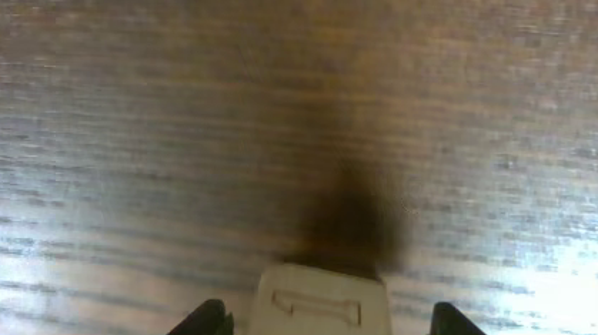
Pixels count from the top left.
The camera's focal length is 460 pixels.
pixel (116,174) distance to camera = 0.109 m.
pixel (491,318)–pixel (116,174) distance = 0.095 m.
pixel (513,167) depth (from camera) = 0.097 m.
pixel (491,318) z-depth = 0.110 m.
pixel (581,62) depth from viewpoint = 0.088 m.
